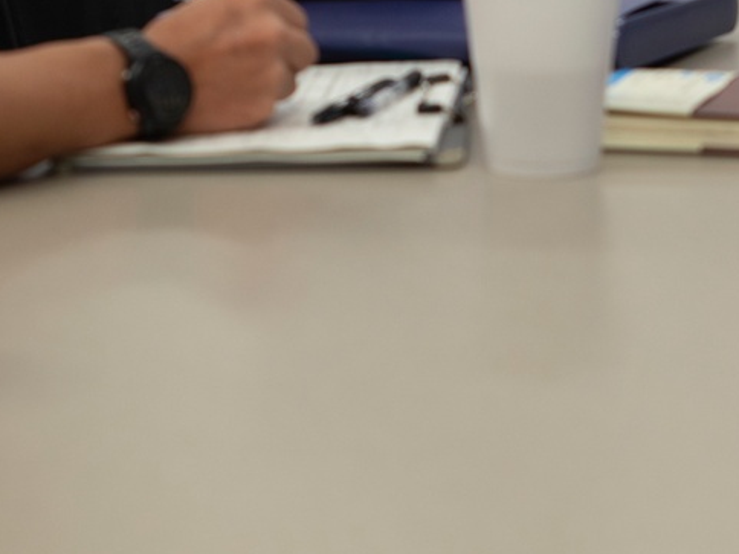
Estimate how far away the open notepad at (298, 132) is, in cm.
114.6
